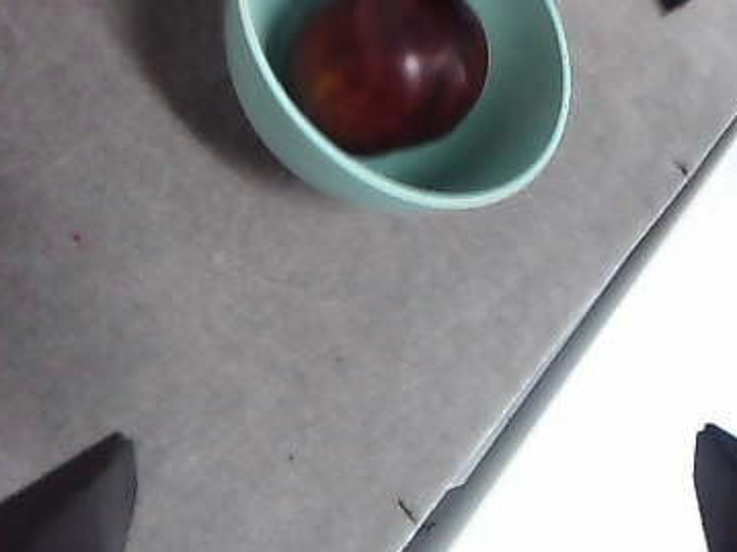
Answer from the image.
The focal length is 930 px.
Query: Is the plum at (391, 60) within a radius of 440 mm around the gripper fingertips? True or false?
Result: true
